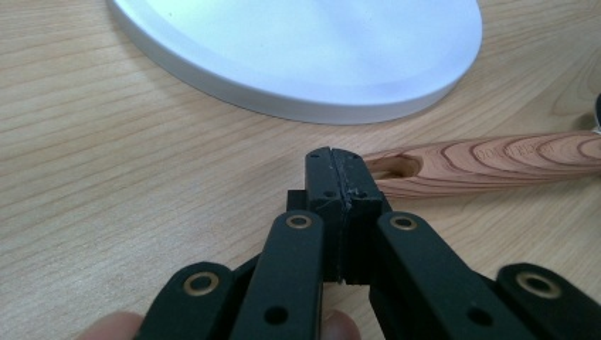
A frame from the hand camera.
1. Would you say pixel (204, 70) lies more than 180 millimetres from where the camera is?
nope
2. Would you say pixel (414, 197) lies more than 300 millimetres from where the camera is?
nope
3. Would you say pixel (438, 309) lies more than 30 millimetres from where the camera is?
yep
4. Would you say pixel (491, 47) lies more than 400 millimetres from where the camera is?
nope
